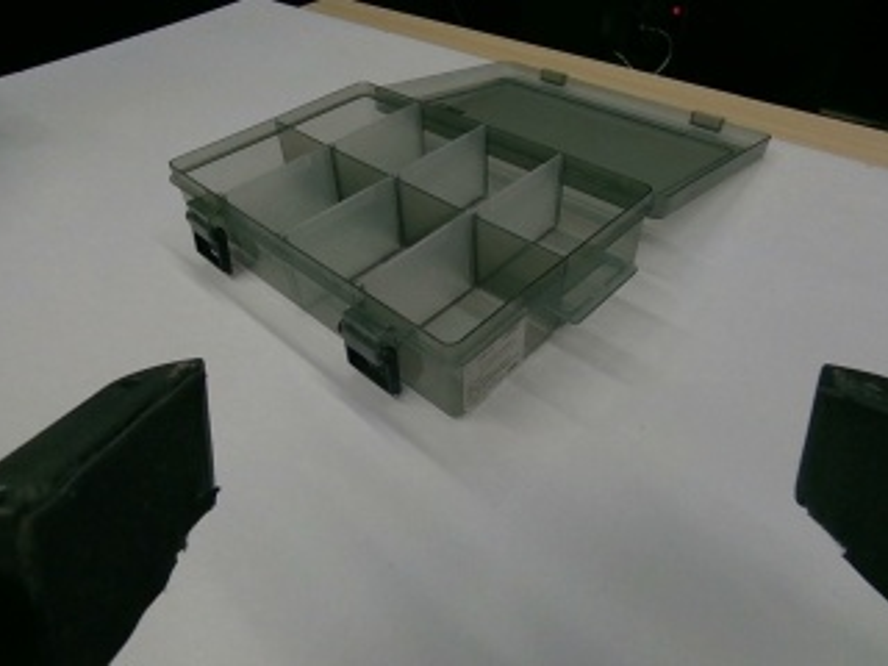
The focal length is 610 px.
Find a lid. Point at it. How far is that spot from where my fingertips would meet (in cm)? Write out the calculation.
Where the fingertips would meet: pixel (490, 368), depth ≈ 11.2 cm
Lid: pixel (675, 148), depth ≈ 35.5 cm
Forward = object depth - fingertip depth = 35.5 - 11.2 = 24.3 cm
Right of the fingertips ≈ 12.8 cm
Down from the fingertips ≈ -11.5 cm
Distance = √(forward² + right² + down²) = √(24.3² + 12.8² + (-11.5)²) = 29.8 cm
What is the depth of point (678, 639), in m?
0.167
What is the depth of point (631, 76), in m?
0.477
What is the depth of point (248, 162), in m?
0.327
